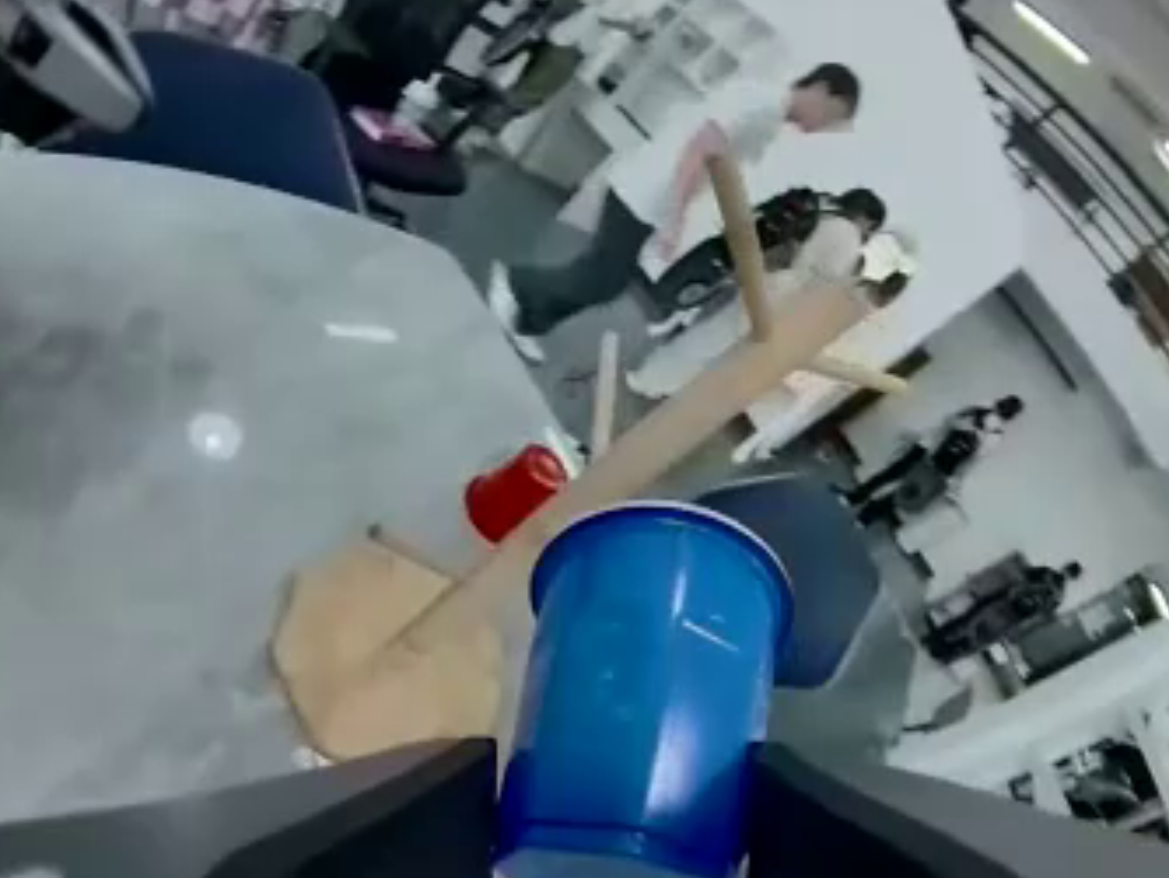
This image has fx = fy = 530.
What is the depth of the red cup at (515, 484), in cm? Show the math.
Physical size: about 9.4 cm
Edges: (472, 522), (554, 452)
Apparent size = sqrt((554 - 472)^2 + (522 - 452)^2) = 108 px
Distance from the camera = focal length * physical size / apparent size = 530 * 9.4 / 108 = 46.1 cm
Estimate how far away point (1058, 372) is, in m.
3.99
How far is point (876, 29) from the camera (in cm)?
255.6
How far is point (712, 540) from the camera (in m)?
0.11
